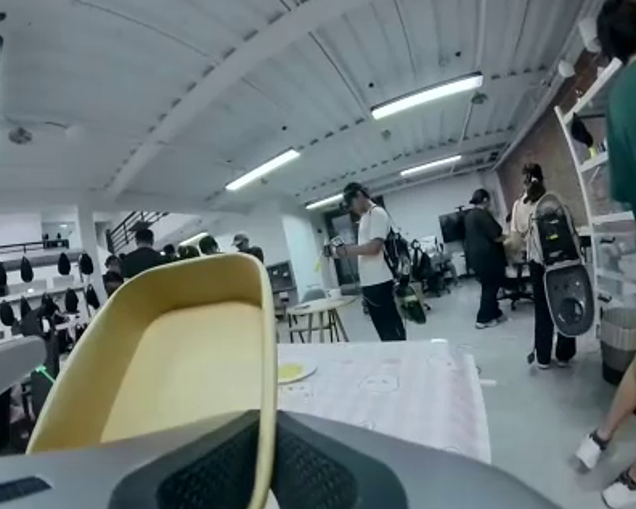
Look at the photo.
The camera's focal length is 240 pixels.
Let me know the depth of the point at 256,93. Answer in metres. Round it. -> 2.4 m
Let me know the depth of the point at 402,402. Answer in metres. Round it. -> 0.4 m
How much is the distance from the point at 328,142 to the point at 204,135, in metres? Round it. -> 1.9 m
Check whether the point at 204,135 lies at a greater depth than the point at 379,150. -> nope
distance from camera to the point at 150,179, in metres? Round it. -> 3.2 m
What is the distance between the camera and the point at 113,204, in metres? Round it. -> 3.0 m
Give me the depth of the point at 328,142. Answer in metres. Round it. -> 3.8 m
